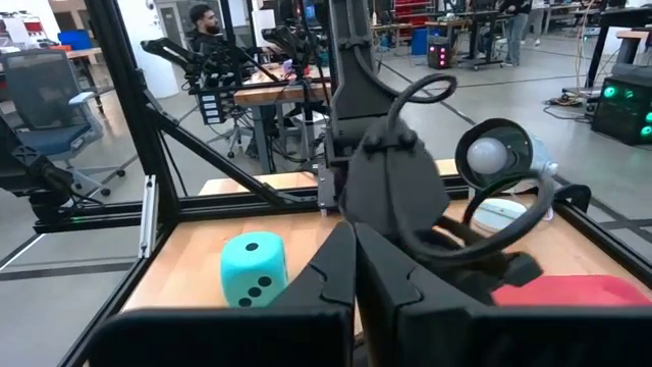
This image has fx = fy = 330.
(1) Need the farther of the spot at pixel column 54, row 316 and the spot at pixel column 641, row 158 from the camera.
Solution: The spot at pixel column 641, row 158
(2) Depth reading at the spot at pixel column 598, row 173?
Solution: 238 centimetres
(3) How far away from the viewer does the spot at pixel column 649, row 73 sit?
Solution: 273 centimetres
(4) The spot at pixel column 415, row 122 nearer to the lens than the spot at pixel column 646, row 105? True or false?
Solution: False
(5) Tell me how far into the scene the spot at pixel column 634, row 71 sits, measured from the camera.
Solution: 285 centimetres
